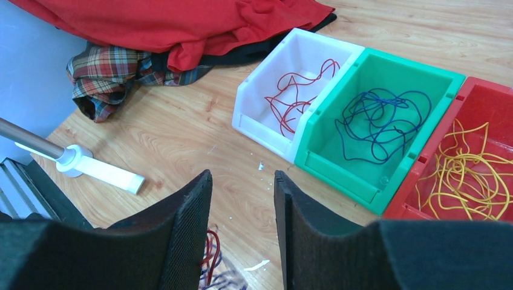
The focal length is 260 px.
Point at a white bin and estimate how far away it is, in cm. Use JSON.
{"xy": [300, 54], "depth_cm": 43.6}
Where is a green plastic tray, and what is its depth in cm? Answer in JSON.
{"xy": [366, 78], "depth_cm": 37.2}
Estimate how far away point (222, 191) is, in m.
0.390
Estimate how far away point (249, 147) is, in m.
0.416
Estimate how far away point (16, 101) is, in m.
0.543
